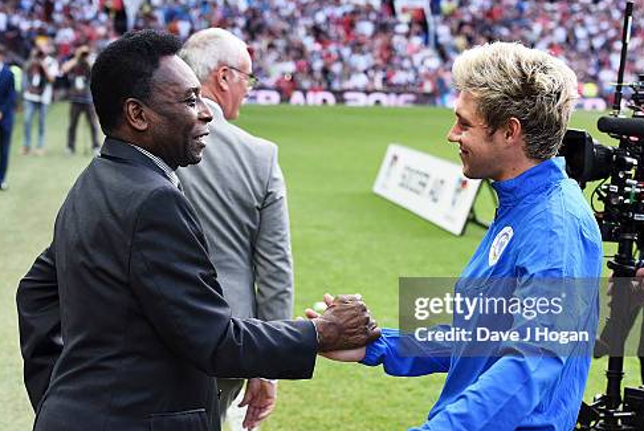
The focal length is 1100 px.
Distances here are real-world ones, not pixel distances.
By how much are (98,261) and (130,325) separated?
19 cm

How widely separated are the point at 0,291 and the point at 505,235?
8.70 meters

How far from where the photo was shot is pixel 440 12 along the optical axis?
48163 millimetres

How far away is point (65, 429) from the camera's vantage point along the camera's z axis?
292 centimetres

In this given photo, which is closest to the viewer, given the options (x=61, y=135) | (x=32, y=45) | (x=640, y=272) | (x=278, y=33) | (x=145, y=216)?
(x=145, y=216)

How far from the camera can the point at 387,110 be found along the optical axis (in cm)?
3731

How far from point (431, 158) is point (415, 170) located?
506mm

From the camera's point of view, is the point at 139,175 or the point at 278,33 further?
the point at 278,33

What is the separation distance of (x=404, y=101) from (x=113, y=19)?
11251mm

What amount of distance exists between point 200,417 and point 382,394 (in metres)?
4.85

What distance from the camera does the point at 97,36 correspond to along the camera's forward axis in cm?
3724

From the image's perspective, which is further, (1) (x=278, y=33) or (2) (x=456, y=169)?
(1) (x=278, y=33)

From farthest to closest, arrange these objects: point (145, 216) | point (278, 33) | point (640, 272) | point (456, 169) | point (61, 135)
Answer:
point (278, 33) > point (61, 135) > point (456, 169) > point (640, 272) > point (145, 216)

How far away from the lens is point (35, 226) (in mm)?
14544

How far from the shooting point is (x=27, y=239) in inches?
536

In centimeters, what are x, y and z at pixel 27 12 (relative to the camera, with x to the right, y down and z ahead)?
(-1073, -738, 4014)

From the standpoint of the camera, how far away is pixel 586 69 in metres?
45.5

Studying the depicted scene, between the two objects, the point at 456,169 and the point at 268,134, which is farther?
the point at 268,134

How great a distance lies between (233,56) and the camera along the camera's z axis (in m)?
4.73

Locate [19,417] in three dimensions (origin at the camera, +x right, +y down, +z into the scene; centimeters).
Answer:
(-195, 130, 708)

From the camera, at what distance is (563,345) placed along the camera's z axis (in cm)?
278

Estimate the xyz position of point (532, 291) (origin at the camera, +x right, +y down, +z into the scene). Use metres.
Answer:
(0.53, 0.19, 2.78)

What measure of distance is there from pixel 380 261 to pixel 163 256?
982 centimetres
